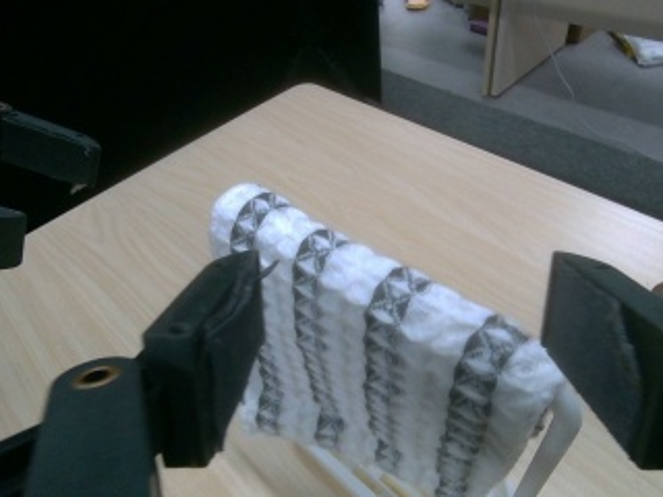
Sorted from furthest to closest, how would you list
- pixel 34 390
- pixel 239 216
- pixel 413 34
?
pixel 413 34
pixel 34 390
pixel 239 216

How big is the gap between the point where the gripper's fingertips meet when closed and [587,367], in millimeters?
46

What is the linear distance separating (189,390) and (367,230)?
37.5 cm

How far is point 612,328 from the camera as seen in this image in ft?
0.24

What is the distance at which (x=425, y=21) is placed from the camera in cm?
223.5

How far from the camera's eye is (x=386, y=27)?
7.408ft

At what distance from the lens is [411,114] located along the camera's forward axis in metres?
1.70

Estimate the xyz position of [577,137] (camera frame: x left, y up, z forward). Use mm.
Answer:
(-825, 373, 1454)

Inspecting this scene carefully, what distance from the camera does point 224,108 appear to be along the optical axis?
1.38 meters

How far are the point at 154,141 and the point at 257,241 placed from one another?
1187mm

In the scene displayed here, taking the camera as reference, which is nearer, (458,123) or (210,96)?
(210,96)

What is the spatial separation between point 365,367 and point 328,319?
0.02 m

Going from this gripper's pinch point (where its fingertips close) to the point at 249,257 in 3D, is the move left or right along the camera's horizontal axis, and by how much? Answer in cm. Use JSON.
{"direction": "left", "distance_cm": 3.4}

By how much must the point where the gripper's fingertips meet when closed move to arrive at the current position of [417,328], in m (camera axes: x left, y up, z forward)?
(-0.009, -0.015, 0.022)

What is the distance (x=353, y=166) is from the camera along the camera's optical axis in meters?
0.51

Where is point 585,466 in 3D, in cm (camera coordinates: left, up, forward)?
(-15.8, -13.6, 26.7)

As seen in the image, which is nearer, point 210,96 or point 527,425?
point 527,425

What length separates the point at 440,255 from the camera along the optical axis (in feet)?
1.32

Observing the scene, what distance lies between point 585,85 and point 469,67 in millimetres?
467

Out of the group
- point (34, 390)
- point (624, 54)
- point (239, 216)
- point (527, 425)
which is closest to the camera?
point (527, 425)

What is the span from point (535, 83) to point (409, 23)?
0.83 metres

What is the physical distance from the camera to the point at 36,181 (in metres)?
1.08

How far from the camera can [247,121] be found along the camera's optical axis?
0.60 metres

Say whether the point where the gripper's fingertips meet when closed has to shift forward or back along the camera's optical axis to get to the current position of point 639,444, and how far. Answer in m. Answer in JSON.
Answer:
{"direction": "back", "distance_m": 0.044}

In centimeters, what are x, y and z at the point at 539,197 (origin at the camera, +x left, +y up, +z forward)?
(-20.7, 5.0, 43.4)

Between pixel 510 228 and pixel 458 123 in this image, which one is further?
pixel 458 123

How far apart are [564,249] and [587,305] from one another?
34.4 centimetres
